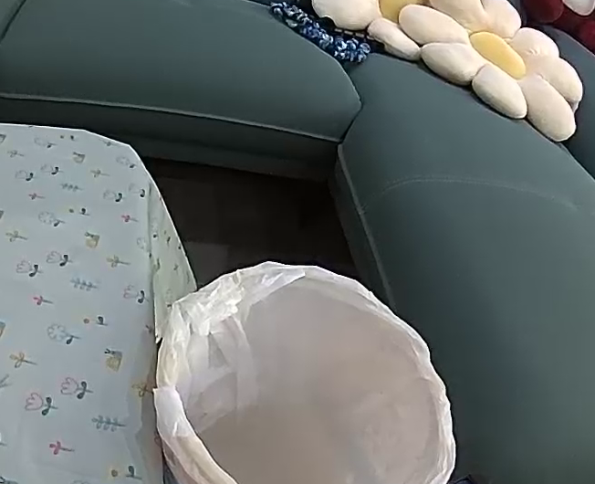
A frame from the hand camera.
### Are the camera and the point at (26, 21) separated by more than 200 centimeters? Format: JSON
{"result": false}

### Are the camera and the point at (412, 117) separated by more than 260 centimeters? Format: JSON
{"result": false}

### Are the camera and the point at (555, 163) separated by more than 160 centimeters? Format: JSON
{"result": false}

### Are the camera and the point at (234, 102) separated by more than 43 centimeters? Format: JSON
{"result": true}

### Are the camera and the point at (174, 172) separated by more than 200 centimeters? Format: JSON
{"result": false}

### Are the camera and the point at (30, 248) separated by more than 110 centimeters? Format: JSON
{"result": false}

